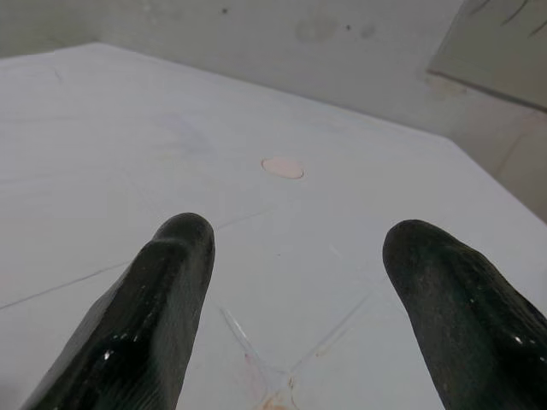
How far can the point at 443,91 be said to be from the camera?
0.824 metres

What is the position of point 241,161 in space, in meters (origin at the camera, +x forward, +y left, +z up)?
(0.383, 0.039, 0.047)

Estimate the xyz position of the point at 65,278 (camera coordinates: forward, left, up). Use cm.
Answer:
(18.8, 11.5, -4.1)

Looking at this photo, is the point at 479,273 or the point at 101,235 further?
the point at 101,235

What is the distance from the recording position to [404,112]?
844mm

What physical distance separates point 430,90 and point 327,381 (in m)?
0.816

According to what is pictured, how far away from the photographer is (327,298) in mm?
232

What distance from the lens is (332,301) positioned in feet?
0.759

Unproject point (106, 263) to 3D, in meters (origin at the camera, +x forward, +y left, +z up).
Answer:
(0.205, 0.101, -0.035)

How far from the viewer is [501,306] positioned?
63 mm

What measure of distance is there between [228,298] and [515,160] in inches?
36.29

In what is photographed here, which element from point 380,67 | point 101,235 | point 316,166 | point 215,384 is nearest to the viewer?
point 215,384

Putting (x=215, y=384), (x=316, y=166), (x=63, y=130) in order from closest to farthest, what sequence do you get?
(x=215, y=384), (x=63, y=130), (x=316, y=166)

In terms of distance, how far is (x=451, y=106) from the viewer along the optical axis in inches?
32.76

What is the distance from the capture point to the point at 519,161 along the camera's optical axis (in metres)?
0.862

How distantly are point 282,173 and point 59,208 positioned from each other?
0.218m

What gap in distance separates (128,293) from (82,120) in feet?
1.215

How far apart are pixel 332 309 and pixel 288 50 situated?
740 millimetres

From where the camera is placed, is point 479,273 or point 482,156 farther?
point 482,156

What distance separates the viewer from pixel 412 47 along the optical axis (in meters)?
0.800

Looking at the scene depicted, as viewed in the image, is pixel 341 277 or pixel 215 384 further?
pixel 341 277

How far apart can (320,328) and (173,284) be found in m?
0.160

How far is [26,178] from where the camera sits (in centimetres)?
25.8
